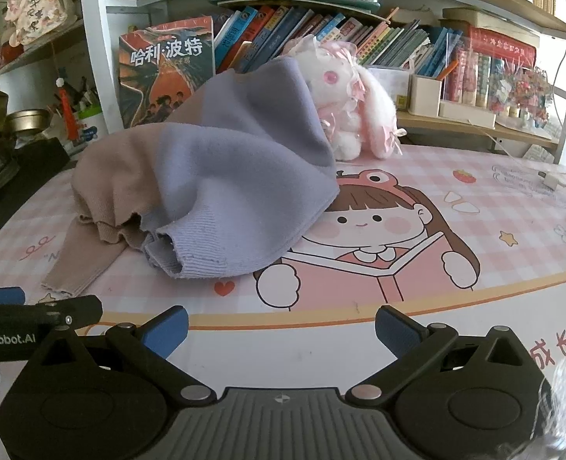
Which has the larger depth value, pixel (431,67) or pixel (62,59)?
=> pixel (62,59)
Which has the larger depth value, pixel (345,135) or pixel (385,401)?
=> pixel (345,135)
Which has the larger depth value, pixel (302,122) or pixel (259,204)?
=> pixel (302,122)
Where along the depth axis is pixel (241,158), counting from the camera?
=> 27.3cm
